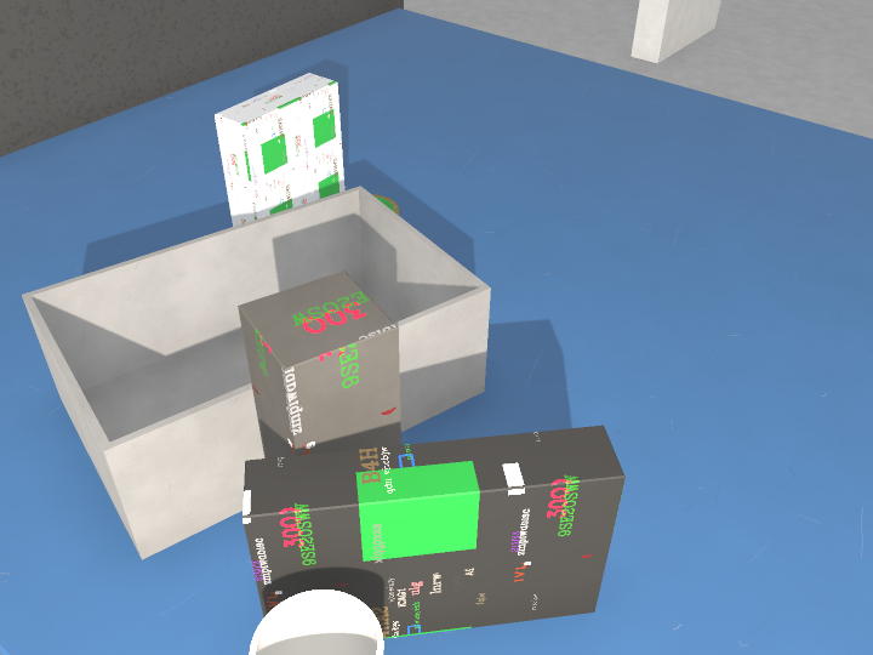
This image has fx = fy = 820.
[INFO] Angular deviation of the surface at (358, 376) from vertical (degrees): 0
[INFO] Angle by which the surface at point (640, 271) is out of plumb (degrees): 90
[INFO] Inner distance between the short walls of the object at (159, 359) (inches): 10.3
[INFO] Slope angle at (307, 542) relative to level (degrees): 90
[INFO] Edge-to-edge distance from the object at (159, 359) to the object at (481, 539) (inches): 2.8
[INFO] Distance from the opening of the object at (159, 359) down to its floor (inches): 3.7
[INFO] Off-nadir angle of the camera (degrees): 51
